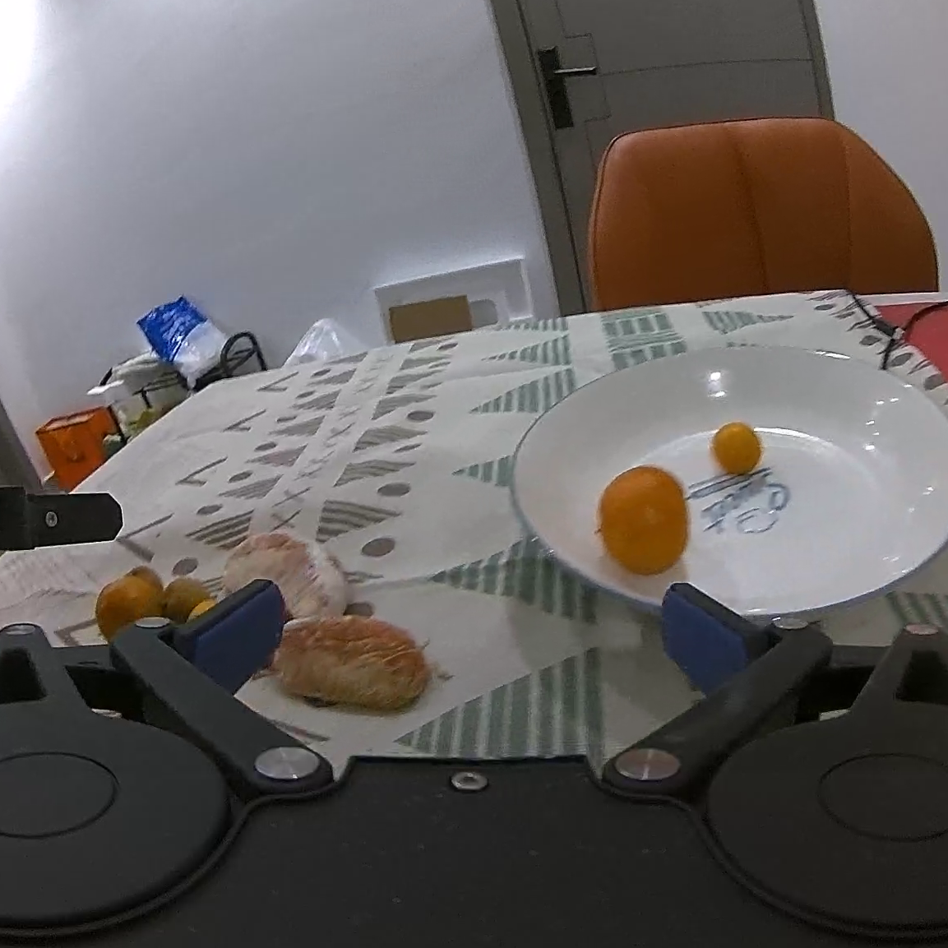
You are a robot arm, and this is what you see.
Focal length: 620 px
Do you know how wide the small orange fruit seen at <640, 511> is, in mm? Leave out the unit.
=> 35
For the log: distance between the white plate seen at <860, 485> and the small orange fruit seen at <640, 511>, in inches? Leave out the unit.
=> 4.6
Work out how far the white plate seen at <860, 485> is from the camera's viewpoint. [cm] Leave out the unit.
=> 24.0
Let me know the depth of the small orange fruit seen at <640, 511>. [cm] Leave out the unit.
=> 22.5
